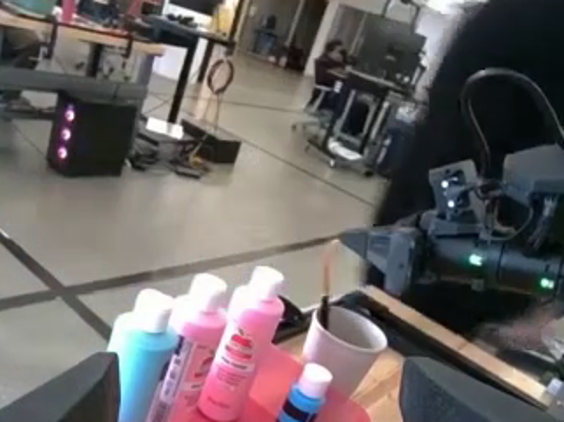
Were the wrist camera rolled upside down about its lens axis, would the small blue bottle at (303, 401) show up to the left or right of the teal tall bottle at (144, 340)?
left
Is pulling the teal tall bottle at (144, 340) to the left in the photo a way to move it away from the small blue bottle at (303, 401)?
yes
